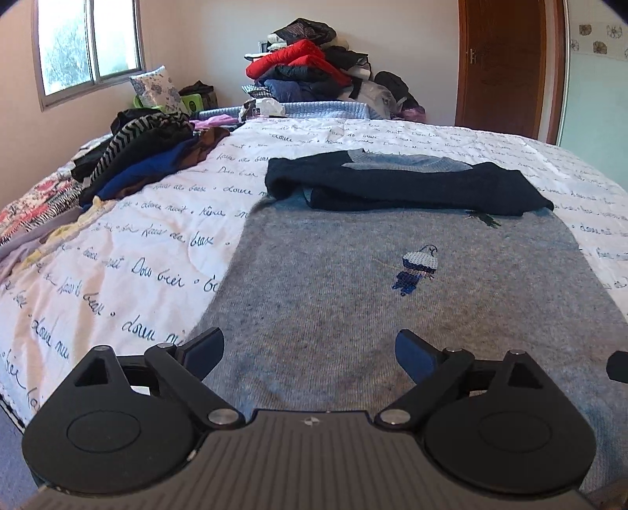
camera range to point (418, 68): 198 centimetres
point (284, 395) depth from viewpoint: 17 centimetres
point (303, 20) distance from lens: 160 centimetres
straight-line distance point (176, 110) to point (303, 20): 122 centimetres
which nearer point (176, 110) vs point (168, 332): point (168, 332)
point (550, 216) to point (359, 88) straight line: 197 centimetres
